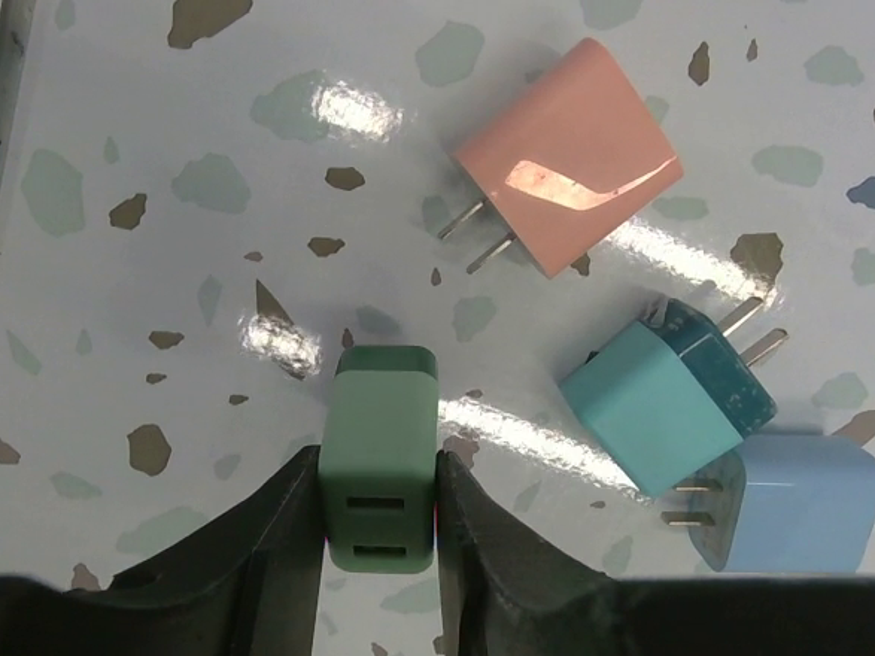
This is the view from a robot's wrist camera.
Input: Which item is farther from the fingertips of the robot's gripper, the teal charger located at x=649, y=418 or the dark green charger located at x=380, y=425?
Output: The teal charger.
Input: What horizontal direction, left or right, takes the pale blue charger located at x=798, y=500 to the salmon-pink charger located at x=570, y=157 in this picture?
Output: Left.
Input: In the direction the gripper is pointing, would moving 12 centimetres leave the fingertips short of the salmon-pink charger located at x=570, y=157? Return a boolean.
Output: False
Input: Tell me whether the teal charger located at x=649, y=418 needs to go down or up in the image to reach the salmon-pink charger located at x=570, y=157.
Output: Up.
